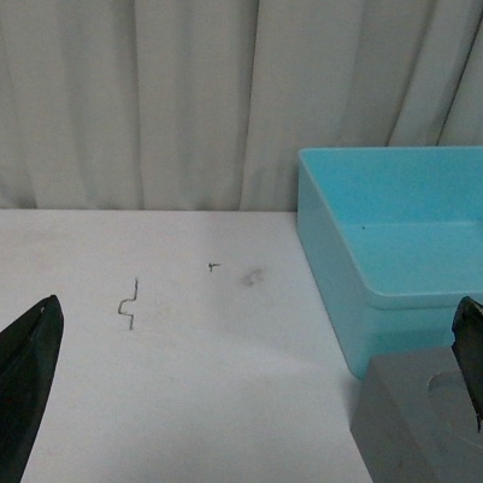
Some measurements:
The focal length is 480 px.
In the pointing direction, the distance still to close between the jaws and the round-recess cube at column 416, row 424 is 92 mm.
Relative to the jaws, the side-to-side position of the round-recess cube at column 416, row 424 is 111 mm to the right.
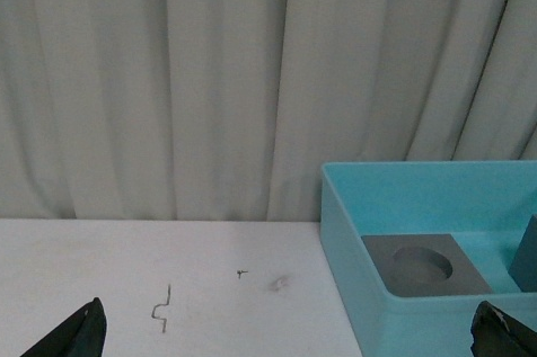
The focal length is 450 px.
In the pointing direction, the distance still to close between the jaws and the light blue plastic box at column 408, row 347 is 183 mm.
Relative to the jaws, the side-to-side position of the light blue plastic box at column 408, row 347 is 130 mm to the right.
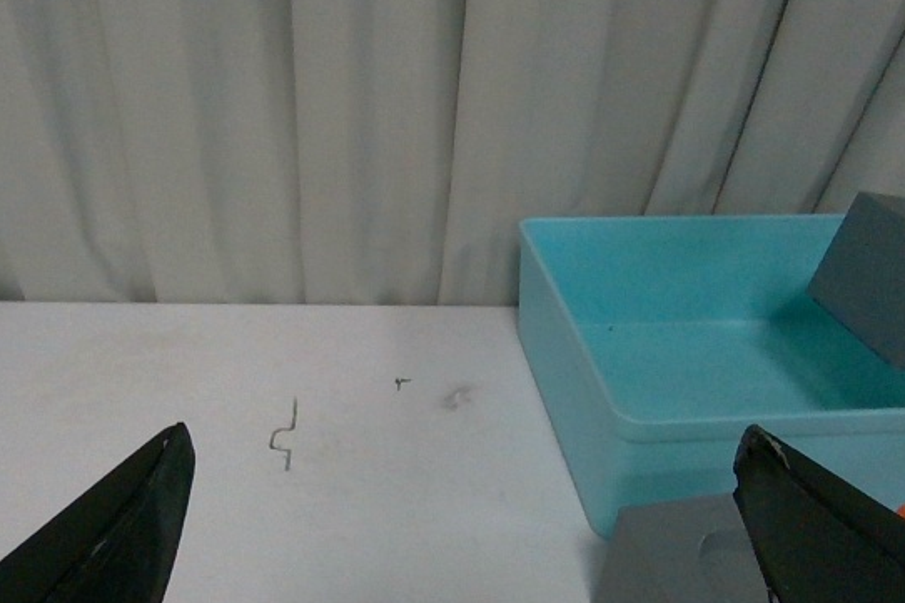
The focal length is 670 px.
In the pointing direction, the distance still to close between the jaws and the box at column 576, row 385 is 244 mm.
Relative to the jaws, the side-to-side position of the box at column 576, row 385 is 105 mm to the right.
